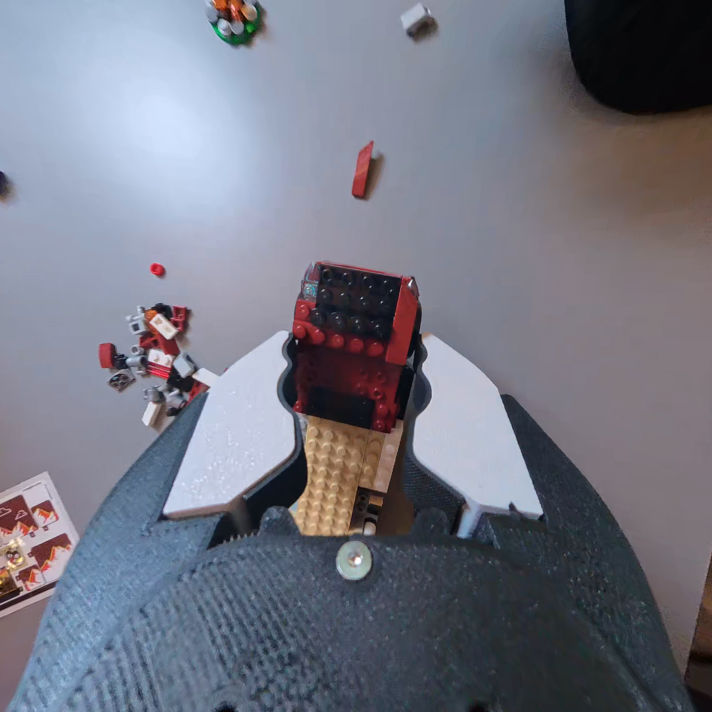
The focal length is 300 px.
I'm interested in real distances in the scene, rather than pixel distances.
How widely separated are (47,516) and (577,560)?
321 millimetres

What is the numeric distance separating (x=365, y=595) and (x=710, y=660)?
0.32 metres

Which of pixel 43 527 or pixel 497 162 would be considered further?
pixel 43 527

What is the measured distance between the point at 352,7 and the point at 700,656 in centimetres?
46.8

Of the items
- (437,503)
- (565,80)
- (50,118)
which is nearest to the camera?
(437,503)

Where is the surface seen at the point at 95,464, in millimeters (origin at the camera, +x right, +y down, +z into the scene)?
(-186, 77, 213)

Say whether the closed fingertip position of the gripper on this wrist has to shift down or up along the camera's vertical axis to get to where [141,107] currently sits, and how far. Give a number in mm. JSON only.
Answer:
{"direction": "up", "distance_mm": 156}

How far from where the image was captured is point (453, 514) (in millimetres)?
66

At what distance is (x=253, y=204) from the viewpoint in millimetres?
196

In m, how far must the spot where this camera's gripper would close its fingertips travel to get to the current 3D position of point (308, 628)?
0.11

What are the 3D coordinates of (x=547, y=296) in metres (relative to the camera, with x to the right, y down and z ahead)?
(0.120, -0.037, 0.186)

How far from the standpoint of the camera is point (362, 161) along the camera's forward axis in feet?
0.60

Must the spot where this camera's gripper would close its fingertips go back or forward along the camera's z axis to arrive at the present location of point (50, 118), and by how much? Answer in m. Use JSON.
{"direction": "forward", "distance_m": 0.058}

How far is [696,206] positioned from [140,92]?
356 mm

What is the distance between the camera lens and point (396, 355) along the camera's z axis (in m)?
0.12

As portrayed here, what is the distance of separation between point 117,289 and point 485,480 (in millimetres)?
249

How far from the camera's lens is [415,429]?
0.261ft

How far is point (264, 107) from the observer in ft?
0.63

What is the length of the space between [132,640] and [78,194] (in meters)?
0.27

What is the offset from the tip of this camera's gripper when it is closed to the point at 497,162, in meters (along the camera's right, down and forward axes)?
(0.088, -0.110, 0.040)

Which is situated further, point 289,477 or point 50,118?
point 50,118

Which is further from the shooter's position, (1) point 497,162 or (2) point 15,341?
(2) point 15,341

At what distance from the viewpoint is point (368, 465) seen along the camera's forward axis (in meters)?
0.15

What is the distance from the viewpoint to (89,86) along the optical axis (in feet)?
0.65

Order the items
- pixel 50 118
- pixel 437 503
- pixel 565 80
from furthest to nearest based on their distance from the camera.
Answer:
pixel 50 118
pixel 565 80
pixel 437 503

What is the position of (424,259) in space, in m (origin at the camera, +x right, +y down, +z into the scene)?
(0.044, -0.062, 0.191)

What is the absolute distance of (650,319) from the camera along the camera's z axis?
0.18m
